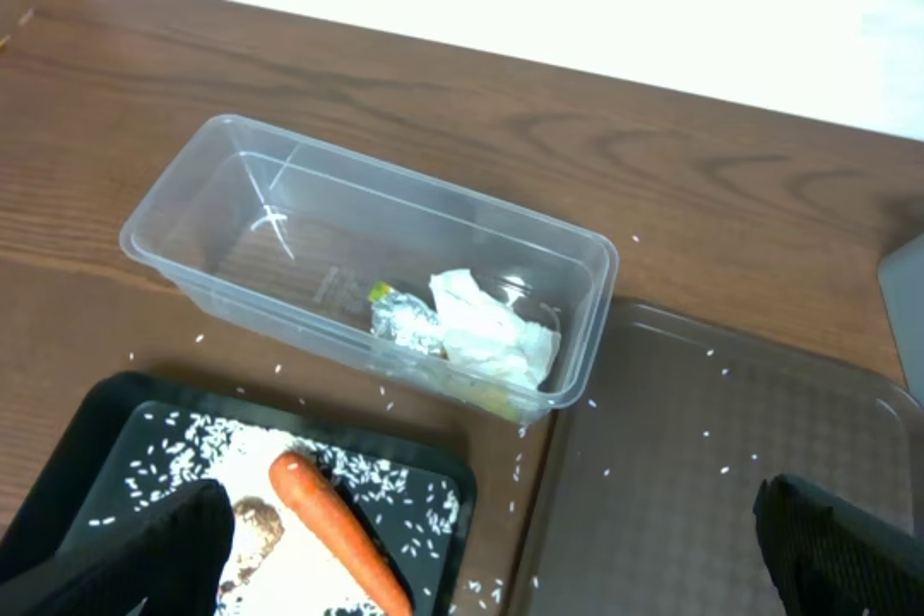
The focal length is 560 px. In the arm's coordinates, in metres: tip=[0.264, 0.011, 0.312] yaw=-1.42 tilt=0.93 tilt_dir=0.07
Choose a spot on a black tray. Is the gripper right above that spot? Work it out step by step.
Black tray: pixel (76, 495)
Going straight down, the gripper lands at: (441, 569)
Gap right in the image ≈ -0.247 m
Gap up in the image ≈ 0.042 m
Image right, in the arm's axes = (cos(yaw), sin(yaw)) = (cos(-1.42), sin(-1.42)) = (0.150, -0.989)
Image up, in the arm's axes = (-sin(yaw), cos(yaw)) = (0.989, 0.150)
Move = gap right × image right + gap up × image up = -0.247 × (0.150, -0.989) + 0.042 × (0.989, 0.150) = (0.004, 0.251) m
Target = tip + move = (0.264, 0.011) + (0.004, 0.251) = (0.268, 0.262) m
Length of the move = √(0.004² + 0.251²) = 0.251 m
Lined up (within 0.02 m)? 0.251 ≥ 0.02, so no
